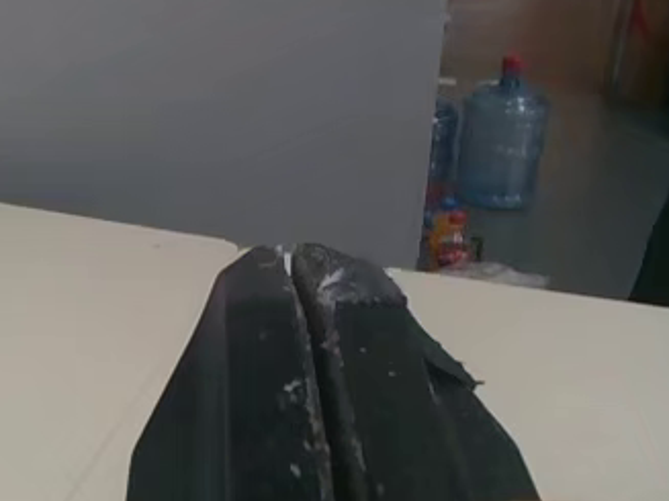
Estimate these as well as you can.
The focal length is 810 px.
What depth does the camera see the point at column 330, row 405 at?
Answer:
about 6.7 centimetres
Compute the depth of the point at column 408, row 397 in camera coordinates.
Answer:
about 6.9 centimetres
Estimate the real-world distance between the point at column 330, row 405 and the point at column 228, row 289.
Answer:
about 1.9 centimetres
What distance separates the point at column 410, row 401 from the camera?
Answer:
about 6.9 centimetres
What is the distance between the point at column 410, row 401 and the point at column 346, row 350, measured point to point?
Answer:
about 0.7 centimetres
Work out how far the point at column 399, row 383 is from the camera's viewpoint.
Answer:
about 7.0 centimetres
